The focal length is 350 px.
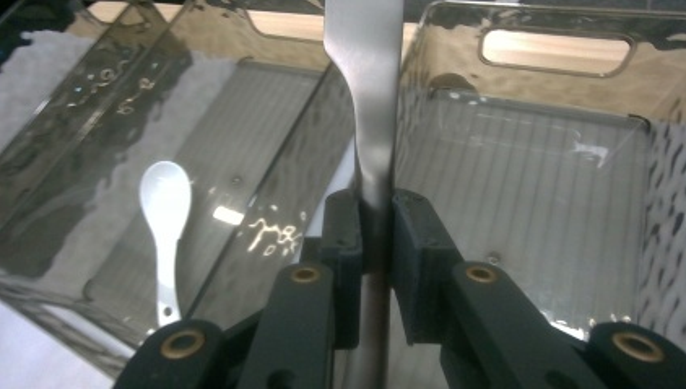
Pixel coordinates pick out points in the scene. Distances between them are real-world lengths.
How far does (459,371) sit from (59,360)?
0.304 m

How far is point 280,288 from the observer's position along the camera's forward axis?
0.063 meters

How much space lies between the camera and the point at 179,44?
0.291 meters

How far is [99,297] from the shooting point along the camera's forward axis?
0.876 ft

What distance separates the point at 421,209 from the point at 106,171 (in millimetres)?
266

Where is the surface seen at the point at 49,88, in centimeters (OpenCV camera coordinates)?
(-33.0, -11.9, 39.4)

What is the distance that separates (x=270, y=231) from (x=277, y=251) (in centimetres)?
1.9

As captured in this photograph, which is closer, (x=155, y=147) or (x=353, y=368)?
(x=353, y=368)

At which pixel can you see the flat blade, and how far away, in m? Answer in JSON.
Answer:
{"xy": [364, 78], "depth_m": 0.083}

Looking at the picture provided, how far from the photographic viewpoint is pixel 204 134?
1.047 feet

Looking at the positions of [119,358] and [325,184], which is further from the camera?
[325,184]

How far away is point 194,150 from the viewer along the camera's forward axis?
31.2cm

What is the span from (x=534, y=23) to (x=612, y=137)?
0.324 ft

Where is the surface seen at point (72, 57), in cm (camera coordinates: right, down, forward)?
(-31.5, -15.9, 40.7)

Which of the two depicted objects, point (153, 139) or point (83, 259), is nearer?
point (83, 259)

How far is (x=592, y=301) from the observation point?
200mm

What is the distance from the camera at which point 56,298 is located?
0.798ft

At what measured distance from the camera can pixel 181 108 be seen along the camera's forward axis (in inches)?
12.13
